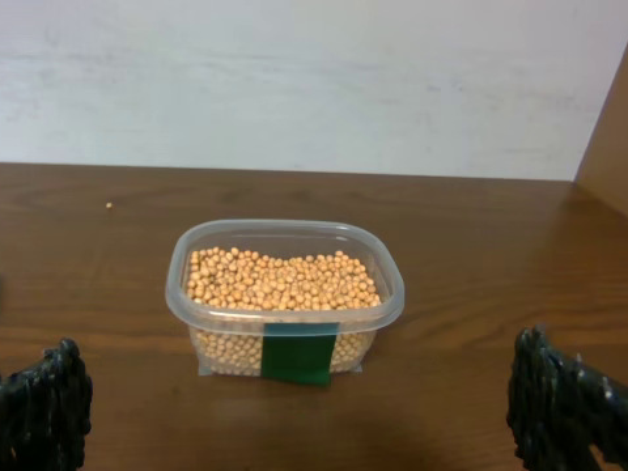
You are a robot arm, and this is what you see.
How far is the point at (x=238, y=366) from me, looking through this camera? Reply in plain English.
It's 279 mm away.
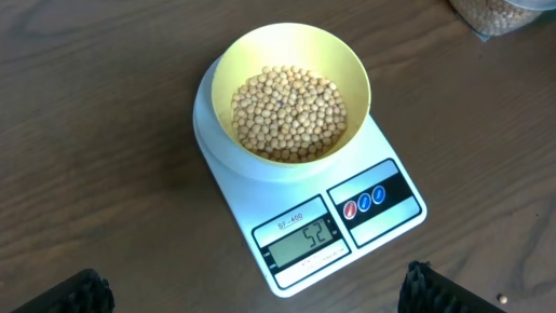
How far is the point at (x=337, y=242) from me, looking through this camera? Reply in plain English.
It's 294 mm away.
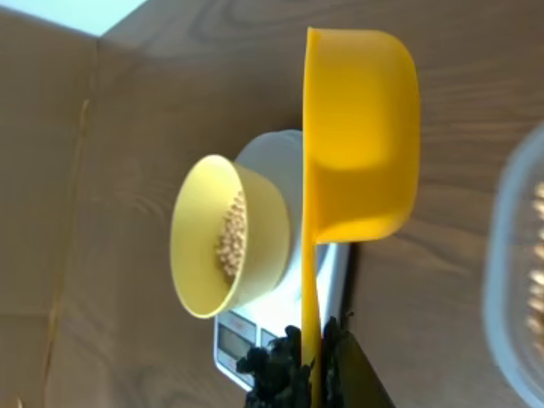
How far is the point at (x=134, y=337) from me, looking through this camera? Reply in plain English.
It's 678 mm away.
